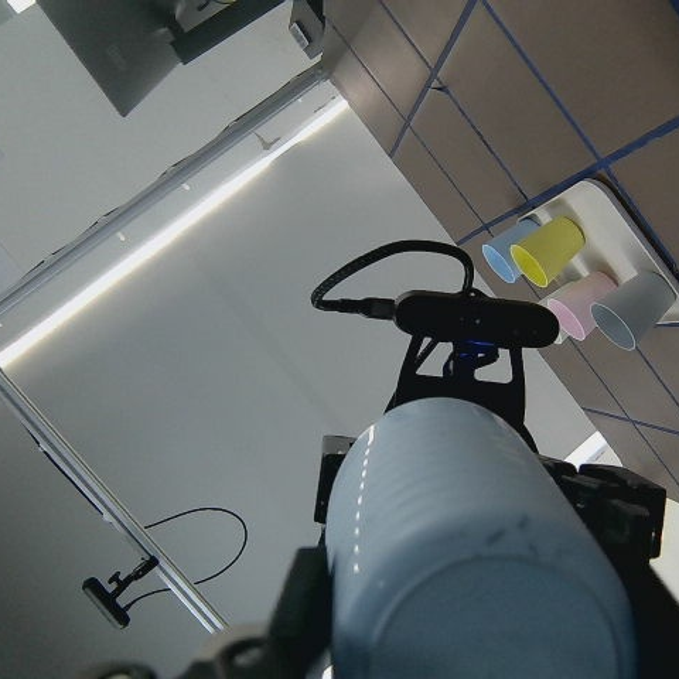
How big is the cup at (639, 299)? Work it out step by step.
Physical size ≈ 10.4 cm
Edge pixels: (605, 334), (662, 277)
Size in pixels = sqrt((662 - 605)^2 + (334 - 277)^2) = 81 px
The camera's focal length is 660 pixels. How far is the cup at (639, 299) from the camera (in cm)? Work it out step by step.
Depth = focal length * physical size / size in pixels = 660 * 10.4 / 81 = 84.7 cm
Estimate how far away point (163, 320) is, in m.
2.38
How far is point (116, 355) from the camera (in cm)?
236.3
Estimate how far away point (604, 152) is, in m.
0.75
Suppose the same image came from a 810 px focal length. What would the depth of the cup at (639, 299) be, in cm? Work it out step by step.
Depth = focal length * physical size / size in pixels = 810 * 10.4 / 81 = 104.0 cm
